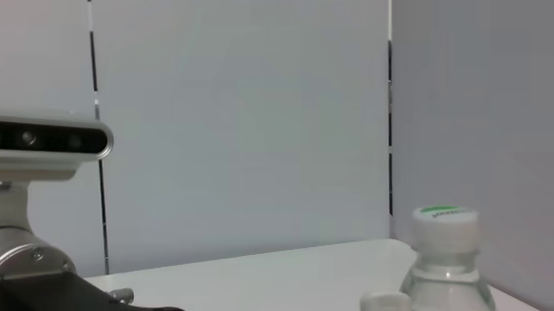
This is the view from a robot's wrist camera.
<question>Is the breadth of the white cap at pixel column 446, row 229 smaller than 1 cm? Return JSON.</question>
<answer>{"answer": false}</answer>
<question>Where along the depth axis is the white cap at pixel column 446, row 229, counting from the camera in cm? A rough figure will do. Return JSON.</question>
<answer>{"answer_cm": 29}</answer>
